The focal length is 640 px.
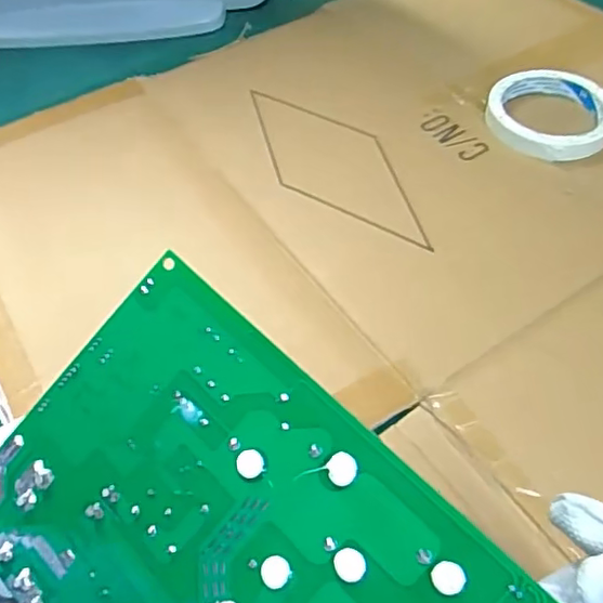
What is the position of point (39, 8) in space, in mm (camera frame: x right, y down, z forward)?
(-267, -299, 640)

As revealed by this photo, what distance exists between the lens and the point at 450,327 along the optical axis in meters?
0.39

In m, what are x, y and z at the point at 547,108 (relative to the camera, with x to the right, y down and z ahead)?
(0.201, -0.158, 0.521)

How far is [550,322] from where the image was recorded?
396mm

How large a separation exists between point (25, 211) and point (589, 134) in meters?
0.43

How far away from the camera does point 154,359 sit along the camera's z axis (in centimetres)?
25.2

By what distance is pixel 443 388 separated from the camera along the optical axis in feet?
1.20

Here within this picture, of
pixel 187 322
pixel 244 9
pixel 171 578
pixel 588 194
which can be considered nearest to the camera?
pixel 171 578

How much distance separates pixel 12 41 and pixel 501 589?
2.209ft

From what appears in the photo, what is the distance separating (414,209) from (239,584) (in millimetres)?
299

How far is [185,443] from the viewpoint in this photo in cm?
23.9

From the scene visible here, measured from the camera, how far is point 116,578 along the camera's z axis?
234mm

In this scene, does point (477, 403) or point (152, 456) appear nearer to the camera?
point (152, 456)

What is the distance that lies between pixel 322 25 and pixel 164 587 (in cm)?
54.3

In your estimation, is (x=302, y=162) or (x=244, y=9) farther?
(x=244, y=9)

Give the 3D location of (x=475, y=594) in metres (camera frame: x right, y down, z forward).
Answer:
(0.054, 0.091, 0.199)

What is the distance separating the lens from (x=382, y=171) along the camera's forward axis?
1.567 ft

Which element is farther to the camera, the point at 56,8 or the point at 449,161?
the point at 56,8

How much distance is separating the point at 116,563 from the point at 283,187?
30.5 centimetres

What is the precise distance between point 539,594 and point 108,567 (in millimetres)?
149

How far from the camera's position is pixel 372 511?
21.4 cm

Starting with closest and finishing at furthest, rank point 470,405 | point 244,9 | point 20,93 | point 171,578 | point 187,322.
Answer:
point 171,578, point 187,322, point 470,405, point 20,93, point 244,9

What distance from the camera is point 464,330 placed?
1.282ft
